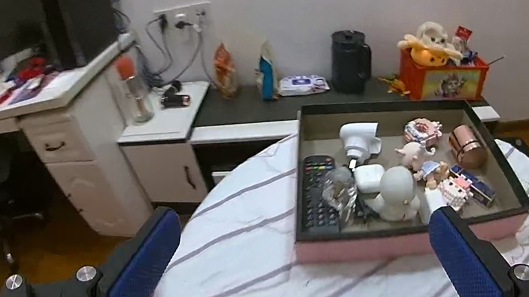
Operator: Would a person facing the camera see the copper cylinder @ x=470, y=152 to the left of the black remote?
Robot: yes
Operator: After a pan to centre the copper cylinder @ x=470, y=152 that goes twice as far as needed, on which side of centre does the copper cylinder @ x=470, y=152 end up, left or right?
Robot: left
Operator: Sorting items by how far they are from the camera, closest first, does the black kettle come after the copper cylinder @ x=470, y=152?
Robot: yes
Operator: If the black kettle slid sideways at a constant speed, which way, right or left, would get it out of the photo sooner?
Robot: right
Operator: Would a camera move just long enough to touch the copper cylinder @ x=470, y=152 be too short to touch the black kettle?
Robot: yes
